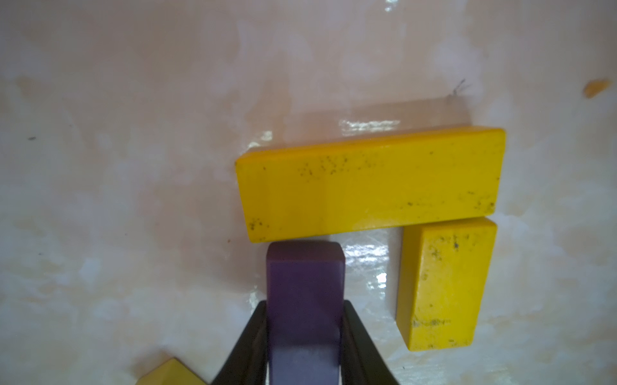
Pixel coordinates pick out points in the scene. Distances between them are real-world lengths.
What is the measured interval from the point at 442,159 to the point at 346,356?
72mm

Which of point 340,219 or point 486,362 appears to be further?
point 486,362

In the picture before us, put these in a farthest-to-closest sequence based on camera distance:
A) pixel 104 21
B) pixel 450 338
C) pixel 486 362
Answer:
pixel 486 362, pixel 450 338, pixel 104 21

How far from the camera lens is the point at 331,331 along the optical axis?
0.081 metres

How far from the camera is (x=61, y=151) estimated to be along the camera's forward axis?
81 millimetres

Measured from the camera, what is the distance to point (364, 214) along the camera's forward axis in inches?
3.02

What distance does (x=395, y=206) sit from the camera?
0.250 ft

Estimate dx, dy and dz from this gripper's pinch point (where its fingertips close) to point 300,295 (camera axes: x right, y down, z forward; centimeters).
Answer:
(-0.2, -1.4, -1.6)

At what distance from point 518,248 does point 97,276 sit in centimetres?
19.5

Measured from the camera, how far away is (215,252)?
96 mm

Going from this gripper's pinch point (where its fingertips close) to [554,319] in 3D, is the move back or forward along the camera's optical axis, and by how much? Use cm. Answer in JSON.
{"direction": "forward", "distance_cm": 2.0}

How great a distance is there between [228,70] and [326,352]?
103 millimetres

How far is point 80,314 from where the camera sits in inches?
4.06

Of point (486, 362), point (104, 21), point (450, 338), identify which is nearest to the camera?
point (104, 21)

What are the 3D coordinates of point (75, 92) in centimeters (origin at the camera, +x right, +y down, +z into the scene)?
(-8.1, -3.2, 7.5)

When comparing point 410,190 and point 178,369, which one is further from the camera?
point 178,369

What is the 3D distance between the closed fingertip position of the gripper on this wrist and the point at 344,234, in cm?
3.6

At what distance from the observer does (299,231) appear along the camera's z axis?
7.8 cm

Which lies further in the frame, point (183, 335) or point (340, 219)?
point (183, 335)

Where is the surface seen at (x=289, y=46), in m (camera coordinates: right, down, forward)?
(-0.005, -0.046, 0.074)

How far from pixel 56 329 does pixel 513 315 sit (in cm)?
23.2

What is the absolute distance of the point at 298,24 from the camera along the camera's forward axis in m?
0.072

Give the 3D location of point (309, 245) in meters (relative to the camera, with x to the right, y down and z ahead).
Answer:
(0.002, 0.021, 0.085)

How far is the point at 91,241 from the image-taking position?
3.63 inches

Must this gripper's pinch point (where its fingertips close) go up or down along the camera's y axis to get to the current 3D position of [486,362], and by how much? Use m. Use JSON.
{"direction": "down", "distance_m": 0.043}

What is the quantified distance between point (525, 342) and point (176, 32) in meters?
0.215

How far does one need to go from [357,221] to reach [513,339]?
12.4 cm
